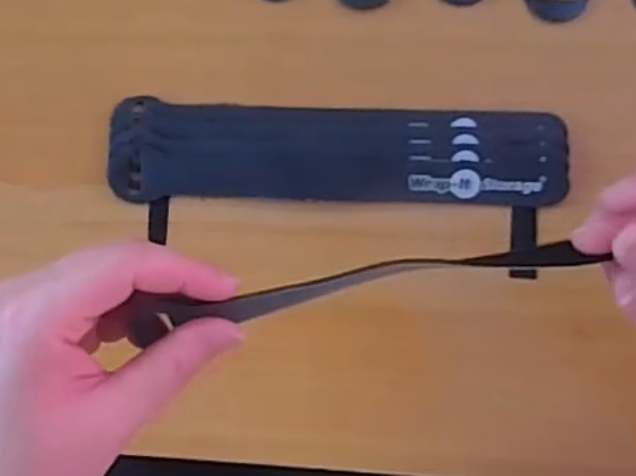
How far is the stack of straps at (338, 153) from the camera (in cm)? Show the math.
Endpoints: (108, 147), (568, 156)
Actual span ≈ 20.7 cm
Span in the image = √((568 - 108)² + (156 - 147)²) = 460 px
Focal length ≈ 760 px
Distance from the camera = focal length · actual span / span in the image = 760 · 20.7 / 460 = 34.2 cm
